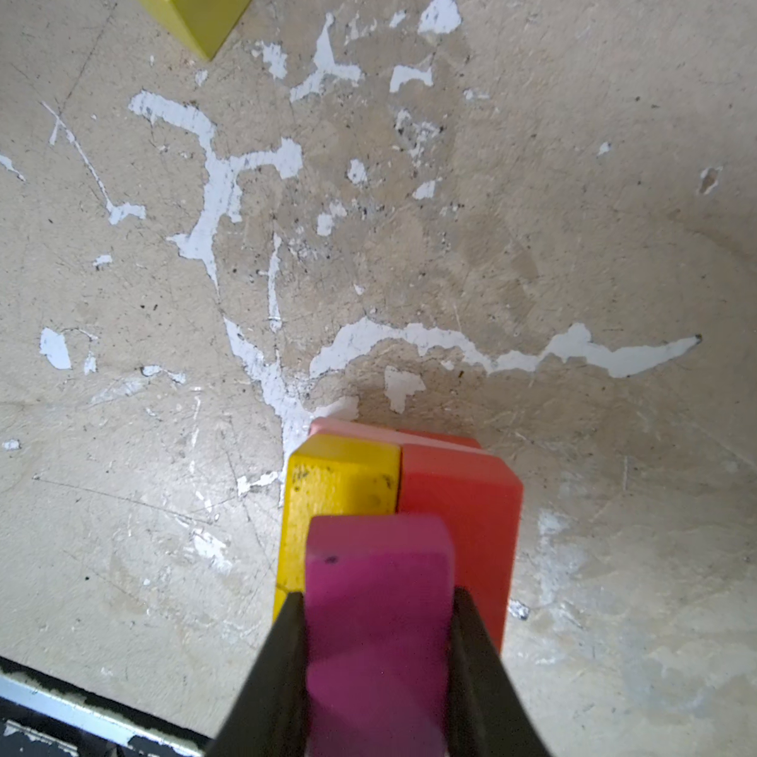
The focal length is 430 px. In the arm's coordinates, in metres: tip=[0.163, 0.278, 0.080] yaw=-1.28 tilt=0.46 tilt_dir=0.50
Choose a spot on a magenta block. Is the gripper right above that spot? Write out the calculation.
Magenta block: pixel (379, 590)
Where the gripper would land: (363, 620)
Gap right in the picture ≈ 0.005 m
Gap up in the picture ≈ 0.013 m
Picture right, in the arm's axes = (cos(yaw), sin(yaw)) = (cos(-1.28), sin(-1.28)) = (0.287, -0.958)
Picture up, in the arm's axes = (-sin(yaw), cos(yaw)) = (0.958, 0.287)
Move = gap right × picture right + gap up × picture up = 0.005 × (0.287, -0.958) + 0.013 × (0.958, 0.287) = (0.014, -0.001) m
Target = tip + move = (0.163, 0.278) + (0.014, -0.001) = (0.177, 0.277) m
Length of the move = √(0.014² + (-0.001)²) = 0.014 m
Lined up (within 0.02 m)? 0.014 < 0.02, so yes
